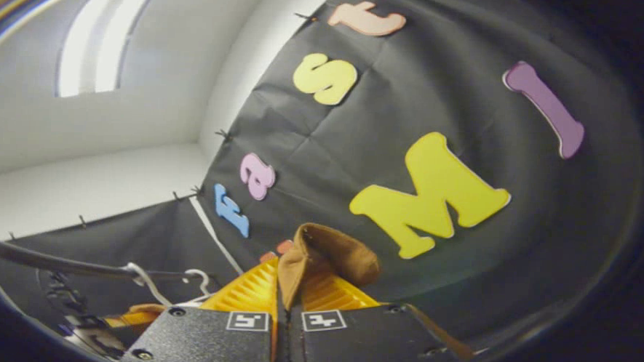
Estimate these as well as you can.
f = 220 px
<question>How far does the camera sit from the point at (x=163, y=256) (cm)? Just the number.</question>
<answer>95.8</answer>
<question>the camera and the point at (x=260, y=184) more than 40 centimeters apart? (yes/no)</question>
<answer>yes</answer>
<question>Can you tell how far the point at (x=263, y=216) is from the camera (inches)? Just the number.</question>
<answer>35.0</answer>
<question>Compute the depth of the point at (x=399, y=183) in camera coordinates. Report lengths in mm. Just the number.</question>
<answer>544</answer>
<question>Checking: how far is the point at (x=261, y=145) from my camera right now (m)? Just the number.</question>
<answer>0.827</answer>
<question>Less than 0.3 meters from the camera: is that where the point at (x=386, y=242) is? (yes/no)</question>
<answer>no</answer>
